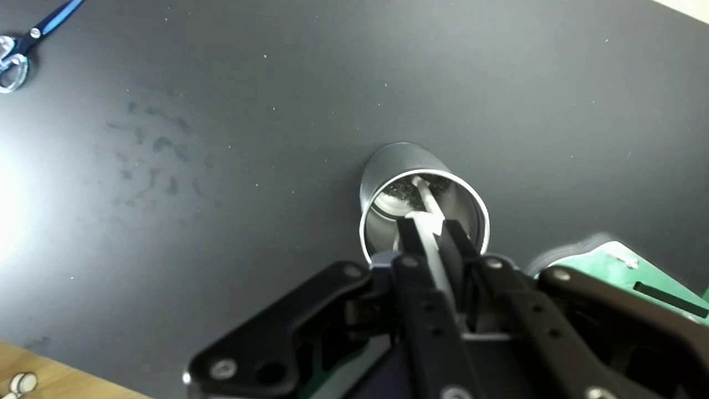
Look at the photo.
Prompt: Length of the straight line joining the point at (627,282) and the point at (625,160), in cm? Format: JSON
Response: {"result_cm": 14.4}

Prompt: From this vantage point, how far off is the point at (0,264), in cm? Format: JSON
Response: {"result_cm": 54.1}

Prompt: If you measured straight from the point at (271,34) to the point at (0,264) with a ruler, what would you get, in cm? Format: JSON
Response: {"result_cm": 47.1}

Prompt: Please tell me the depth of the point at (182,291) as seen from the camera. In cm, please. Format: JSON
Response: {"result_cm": 53.5}

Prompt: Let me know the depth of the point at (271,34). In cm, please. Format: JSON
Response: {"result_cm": 46.8}

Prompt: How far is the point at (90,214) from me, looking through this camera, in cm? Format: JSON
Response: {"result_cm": 52.1}

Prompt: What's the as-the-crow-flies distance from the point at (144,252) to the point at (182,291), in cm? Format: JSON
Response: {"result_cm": 7.0}

